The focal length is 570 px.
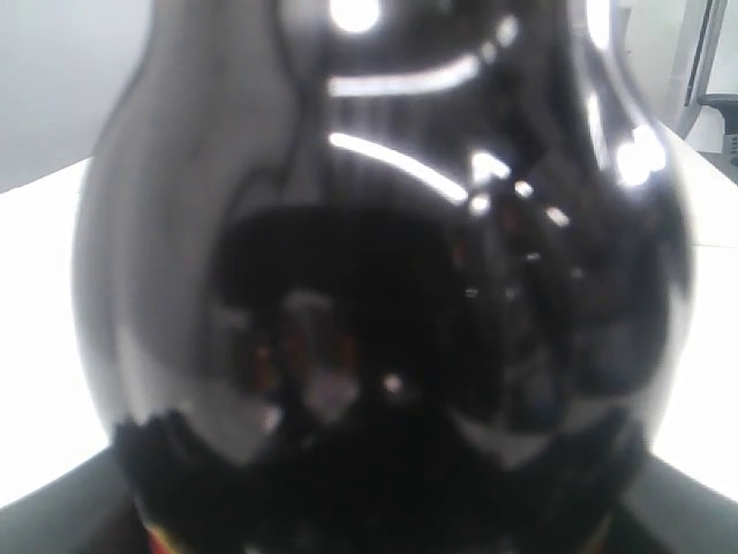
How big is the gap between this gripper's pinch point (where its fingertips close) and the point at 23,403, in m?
0.21

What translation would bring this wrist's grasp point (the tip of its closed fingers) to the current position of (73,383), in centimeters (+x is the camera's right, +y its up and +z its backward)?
(-14.0, -3.0, -15.0)

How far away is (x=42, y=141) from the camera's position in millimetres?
946

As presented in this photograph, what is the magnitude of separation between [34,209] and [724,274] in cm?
51.3

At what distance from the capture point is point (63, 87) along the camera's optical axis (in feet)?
3.09

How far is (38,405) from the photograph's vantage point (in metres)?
0.26

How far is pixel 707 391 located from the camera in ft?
0.89

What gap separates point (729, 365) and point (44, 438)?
1.048ft

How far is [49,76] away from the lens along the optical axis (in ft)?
3.04

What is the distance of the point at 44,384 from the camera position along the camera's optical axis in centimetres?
27.0

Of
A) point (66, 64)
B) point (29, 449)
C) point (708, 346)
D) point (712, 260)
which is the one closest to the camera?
point (29, 449)

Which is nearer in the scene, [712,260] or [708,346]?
[708,346]

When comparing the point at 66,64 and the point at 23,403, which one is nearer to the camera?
the point at 23,403

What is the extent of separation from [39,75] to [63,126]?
0.277ft

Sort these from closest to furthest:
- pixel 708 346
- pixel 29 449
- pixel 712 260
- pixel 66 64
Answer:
pixel 29 449 < pixel 708 346 < pixel 712 260 < pixel 66 64

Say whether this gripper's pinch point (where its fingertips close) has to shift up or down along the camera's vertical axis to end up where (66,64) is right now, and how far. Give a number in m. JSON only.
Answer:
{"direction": "up", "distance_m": 0.337}

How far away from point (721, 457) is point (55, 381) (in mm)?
299

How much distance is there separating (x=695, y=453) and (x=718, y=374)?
0.05 m

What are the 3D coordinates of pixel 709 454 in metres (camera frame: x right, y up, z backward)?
(0.146, -0.086, -0.244)

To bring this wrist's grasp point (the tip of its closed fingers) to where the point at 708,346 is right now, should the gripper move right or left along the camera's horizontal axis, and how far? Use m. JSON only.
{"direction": "right", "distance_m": 0.178}

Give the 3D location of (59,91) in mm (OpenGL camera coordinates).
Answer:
(-505, 262, -941)

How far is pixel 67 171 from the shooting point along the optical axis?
555mm

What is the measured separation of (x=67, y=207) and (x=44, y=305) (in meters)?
0.16

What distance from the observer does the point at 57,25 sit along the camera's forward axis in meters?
0.91

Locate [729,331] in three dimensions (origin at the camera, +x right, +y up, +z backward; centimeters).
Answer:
(19.7, -4.4, -31.2)

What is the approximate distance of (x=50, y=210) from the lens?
463 mm
